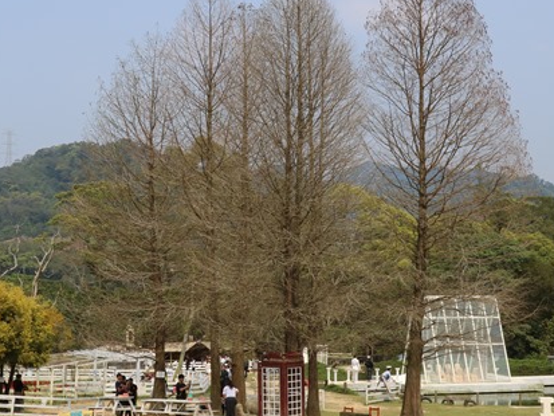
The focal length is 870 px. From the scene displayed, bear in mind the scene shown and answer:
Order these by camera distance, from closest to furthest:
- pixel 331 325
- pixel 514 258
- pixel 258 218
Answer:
pixel 258 218 < pixel 331 325 < pixel 514 258

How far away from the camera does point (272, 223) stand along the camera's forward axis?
27.3 metres

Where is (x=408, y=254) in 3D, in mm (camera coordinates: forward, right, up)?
(49262, 7413, -2605)

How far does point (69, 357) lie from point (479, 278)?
1784 inches

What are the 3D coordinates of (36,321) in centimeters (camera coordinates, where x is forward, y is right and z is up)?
(3593, -997, -470)

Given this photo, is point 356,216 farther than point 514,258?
No

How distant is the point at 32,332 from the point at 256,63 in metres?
15.3

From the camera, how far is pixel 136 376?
43.5 m

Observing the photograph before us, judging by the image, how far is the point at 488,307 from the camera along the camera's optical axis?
4419cm

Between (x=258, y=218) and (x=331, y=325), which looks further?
(x=331, y=325)

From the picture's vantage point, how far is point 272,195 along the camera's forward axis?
2752 centimetres

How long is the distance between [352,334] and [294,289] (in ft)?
10.6

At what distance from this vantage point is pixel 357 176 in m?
28.8

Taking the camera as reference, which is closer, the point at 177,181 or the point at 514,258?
the point at 177,181

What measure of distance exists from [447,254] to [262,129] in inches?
345

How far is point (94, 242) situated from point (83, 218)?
6.32 ft

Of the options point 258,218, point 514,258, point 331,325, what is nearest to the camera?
point 258,218

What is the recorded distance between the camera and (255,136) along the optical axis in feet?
91.9

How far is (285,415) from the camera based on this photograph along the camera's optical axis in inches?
1023

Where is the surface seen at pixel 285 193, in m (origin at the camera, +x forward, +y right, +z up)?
(27.34, 0.25, 0.45)

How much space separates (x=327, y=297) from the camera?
88.5ft

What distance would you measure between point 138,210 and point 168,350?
3017 cm

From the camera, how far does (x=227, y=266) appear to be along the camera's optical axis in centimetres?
2691
